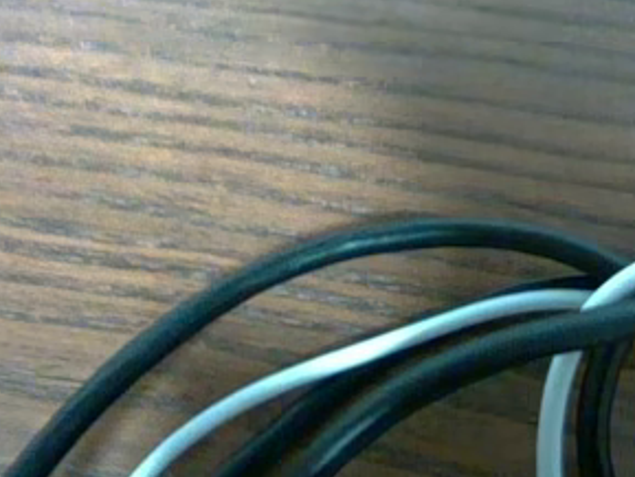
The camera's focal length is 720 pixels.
Q1. In this picture, how far from the camera is the spot at column 84, row 124, in mm? Digits only.
A1. 130

Q2. In this picture, how far from the camera is the spot at column 18, row 157, in mm? Digits only.
A2. 129

Q3. In this picture, how far from the camera is the spot at column 458, row 69, in mm? Digits only.
A3. 125

Q4. In this picture, how far from the camera is the spot at column 473, row 212, in mm? Digits only.
A4. 115

Q5. In this picture, how far from the camera is the spot at column 255, row 330, in mm? Digits only.
A5. 114

